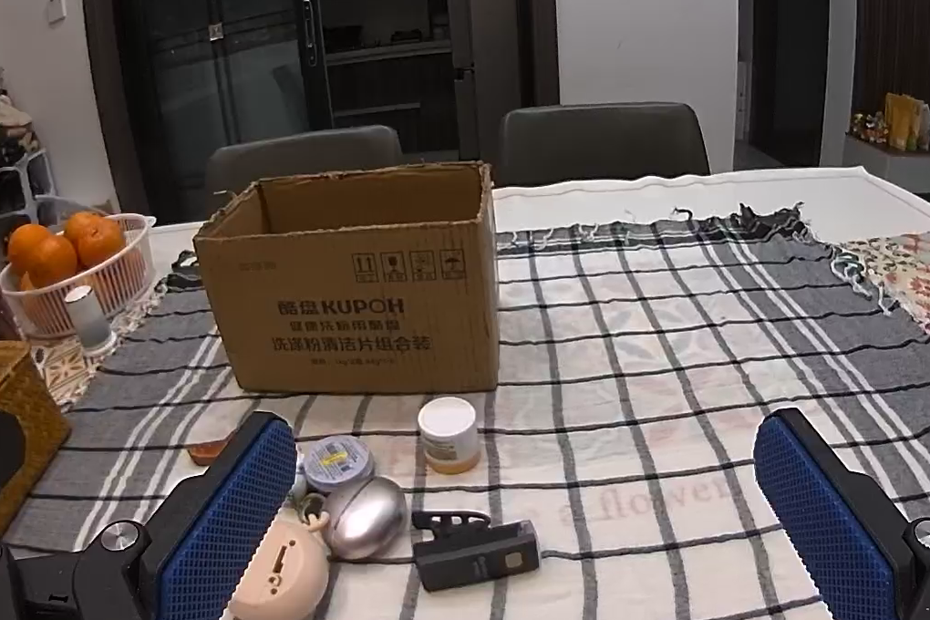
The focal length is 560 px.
> If a camera's view just spans the brown cardboard box at (x=338, y=282), would the small white cylinder at (x=449, y=439) at that same distance fit inside it too?
yes
> If a lidar swept both from the same distance, which of the small white cylinder at (x=449, y=439) or the brown cardboard box at (x=338, y=282) would it hit with more beams?
the brown cardboard box
